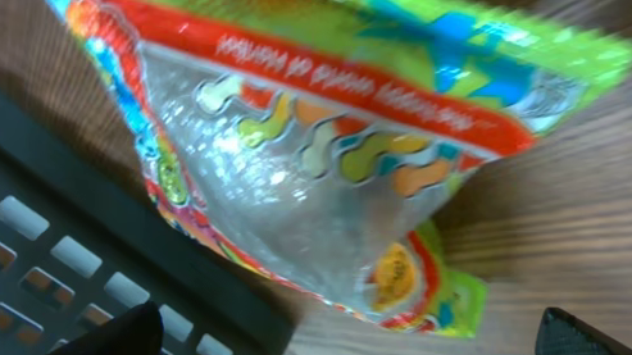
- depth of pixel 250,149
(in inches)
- 3.7 in
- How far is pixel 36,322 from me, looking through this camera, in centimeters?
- 23.3 cm
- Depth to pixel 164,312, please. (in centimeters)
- 27.2 cm
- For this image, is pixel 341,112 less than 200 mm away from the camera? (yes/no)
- yes
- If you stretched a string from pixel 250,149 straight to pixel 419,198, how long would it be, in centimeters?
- 3.9 cm
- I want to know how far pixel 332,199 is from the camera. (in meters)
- 0.093 m
